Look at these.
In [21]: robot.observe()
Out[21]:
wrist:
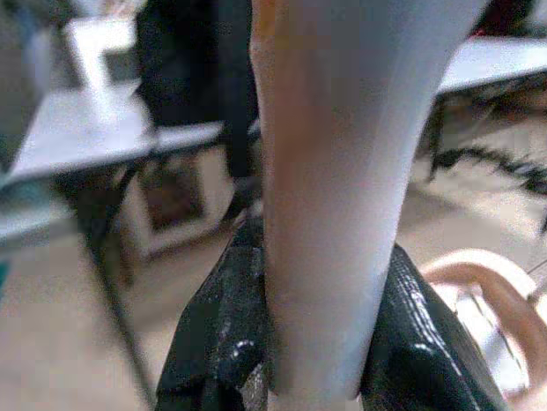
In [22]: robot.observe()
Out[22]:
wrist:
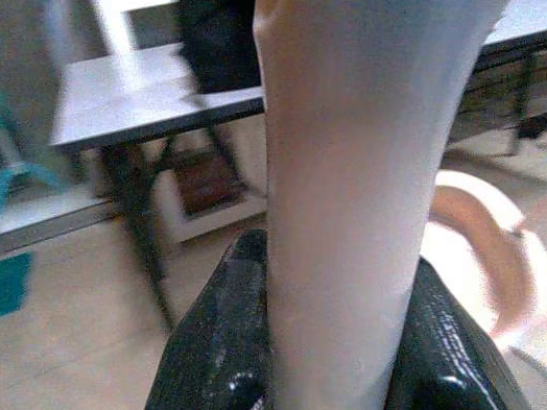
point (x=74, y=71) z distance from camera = 87.1 cm
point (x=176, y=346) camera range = 6.2 cm
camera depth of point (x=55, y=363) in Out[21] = 87.9 cm
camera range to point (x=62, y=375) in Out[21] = 85.1 cm
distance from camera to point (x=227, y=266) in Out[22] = 7.3 cm
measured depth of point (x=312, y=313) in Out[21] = 6.1 cm
